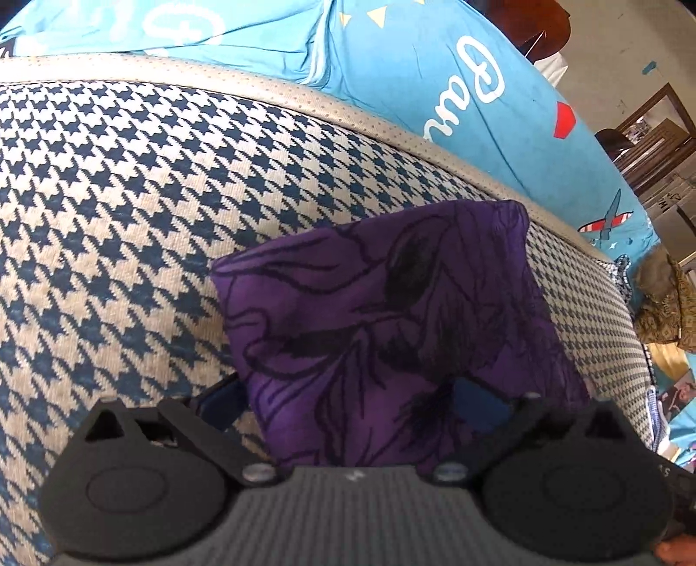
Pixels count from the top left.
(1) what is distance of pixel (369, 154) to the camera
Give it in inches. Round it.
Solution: About 10 in from the camera.
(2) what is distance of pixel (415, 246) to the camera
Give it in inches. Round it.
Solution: About 6 in from the camera.
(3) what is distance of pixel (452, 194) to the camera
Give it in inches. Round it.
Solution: About 12 in from the camera.
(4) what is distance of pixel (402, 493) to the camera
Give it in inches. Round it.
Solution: About 2 in from the camera.
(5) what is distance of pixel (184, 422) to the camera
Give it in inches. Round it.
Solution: About 3 in from the camera.
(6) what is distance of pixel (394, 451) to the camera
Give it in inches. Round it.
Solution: About 5 in from the camera.
